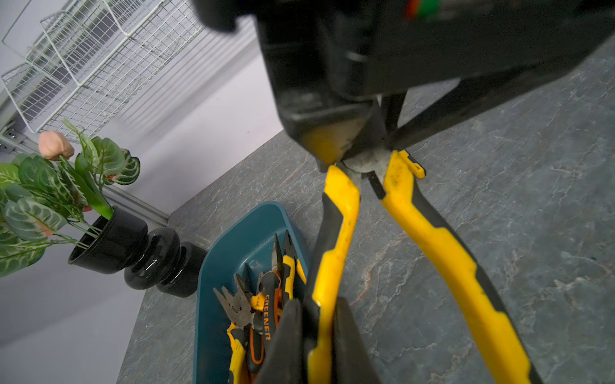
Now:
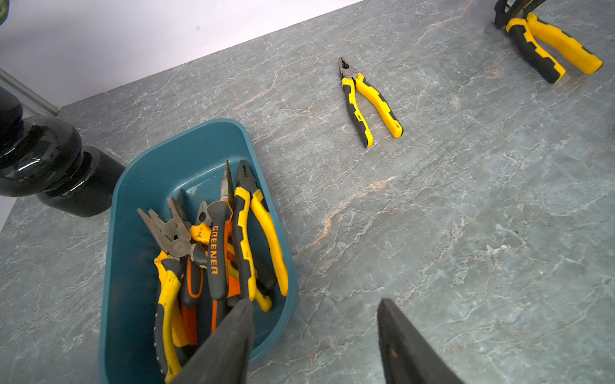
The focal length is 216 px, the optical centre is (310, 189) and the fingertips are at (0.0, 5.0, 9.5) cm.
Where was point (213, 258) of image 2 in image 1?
[266, 324]
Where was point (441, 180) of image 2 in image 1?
[478, 211]
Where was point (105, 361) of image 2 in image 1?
out of view
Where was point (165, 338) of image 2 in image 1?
out of view
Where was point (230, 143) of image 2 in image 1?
[274, 219]
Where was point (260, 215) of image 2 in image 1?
[304, 278]
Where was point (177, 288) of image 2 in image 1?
[243, 355]
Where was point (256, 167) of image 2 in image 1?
[292, 237]
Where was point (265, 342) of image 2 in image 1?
out of view
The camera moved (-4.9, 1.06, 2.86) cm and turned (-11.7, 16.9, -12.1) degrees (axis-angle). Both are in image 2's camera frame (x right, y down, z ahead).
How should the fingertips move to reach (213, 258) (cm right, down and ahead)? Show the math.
Same point in image 1: (266, 324)
Lens distortion: small
With the camera's turn undone = (266, 324) rotated by (11.7, -16.9, 12.1) degrees = (177, 263)
Disparity in x = 177 - 213 = -36 px
Pixels from centre = 177 - 310 = -133 px
Depth = (focal length * move right - pixels from centre * move ahead) / disparity = (216 * (-4.9) - (-133) * 2.86) / (-36) = (-1058.4 - (-380.38)) / (-36) = -678.02 / (-36) = 18.8 cm
Right of the camera ~ -8.4 cm
Down from the camera ~ 5.7 cm
Offset = (right, down, depth) - fingertips = (-8.4, 5.7, 18.8) - (0.0, 5.0, 9.5) = (-8.4, 0.7, 9.3) cm
Between the fingers? no
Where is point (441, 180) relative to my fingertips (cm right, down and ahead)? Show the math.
Same point in image 1: (478, 211)
Lens distortion: small
With the camera's turn undone = (478, 211) rotated by (11.7, -16.9, 12.1) degrees = (389, 190)
Disparity in x = 389 - 441 = -52 px
Pixels from centre = 389 - 310 = 79 px
Depth = (focal length * move right - pixels from centre * move ahead) / disparity = (216 * (-4.9) - 79 * 2.86) / (-52) = (-1058.4 - 225.94) / (-52) = -1284.34 / (-52) = 24.7 cm
Right of the camera = (x - centre x) * depth / focal length = (441 - 310) * 24.7 / 216 = 15.0 cm
Down from the camera = (y - centre y) * depth / focal length = (180 - 189) * 24.7 / 216 = -1.0 cm
Offset = (right, down, depth) - fingertips = (15.0, -1.0, 24.7) - (0.0, 5.0, 9.5) = (15.0, -6.0, 15.2) cm
Between the fingers? no
